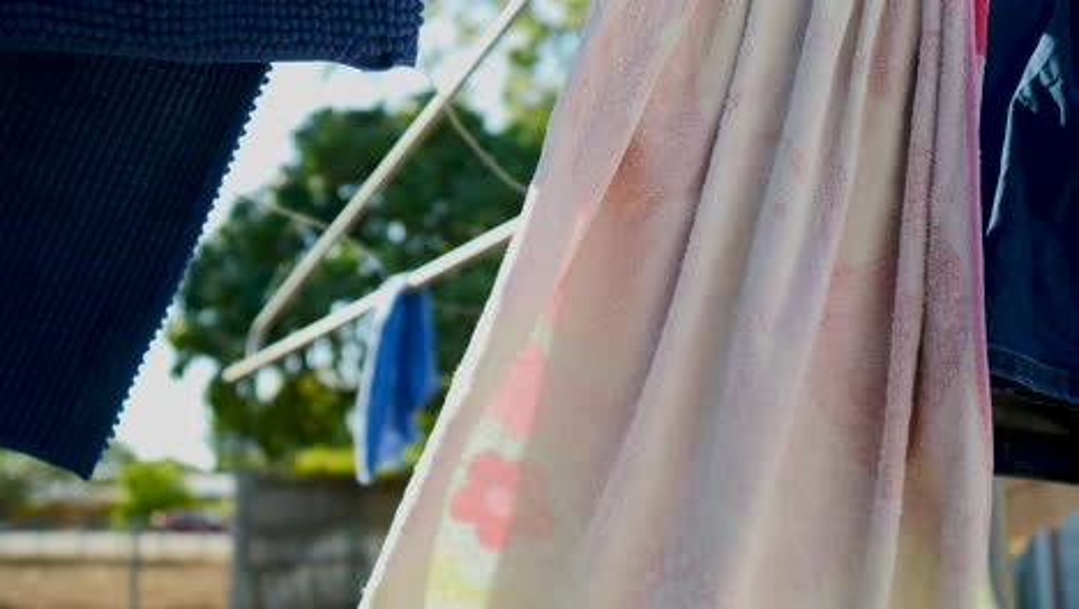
Camera distance of the hanging laundry at (393, 379), in centimetres? Roughly is fine. Answer in JSON.
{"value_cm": 415}
Camera distance of point (141, 31), in centimetres? Roughly is fine. Answer in JSON.
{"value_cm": 192}
Camera distance of point (886, 444), in centimetres? Roughly is fine. Answer in JSON.
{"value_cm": 194}
Camera distance of point (307, 12), in centimetres? Roughly is fine. Answer in JSON.
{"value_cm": 194}
